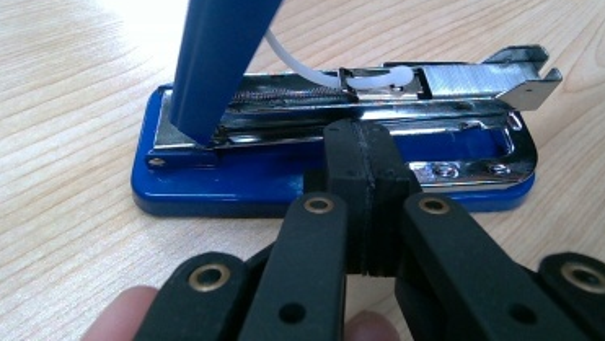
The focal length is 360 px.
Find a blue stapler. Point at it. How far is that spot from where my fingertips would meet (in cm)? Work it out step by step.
Where the fingertips would meet: pixel (348, 168), depth ≈ 11.4 cm
Blue stapler: pixel (230, 146), depth ≈ 10.7 cm
Ahead = object depth − fingertip depth = 10.7 − 11.4 = -0.7 cm
Right of the fingertips ≈ -3.6 cm
Down from the fingertips ≈ -0.7 cm
Straight-line distance = √(ahead² + right² + down²) = √((-0.7)² + (-3.6)² + (-0.7)²) = 3.7 cm
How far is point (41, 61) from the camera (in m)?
0.146
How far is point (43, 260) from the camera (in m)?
0.102
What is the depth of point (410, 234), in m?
0.067
